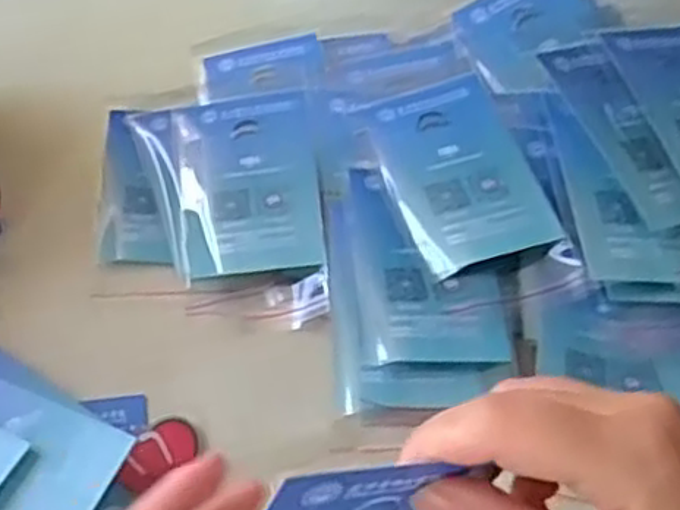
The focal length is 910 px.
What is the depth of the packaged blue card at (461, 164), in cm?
55.0
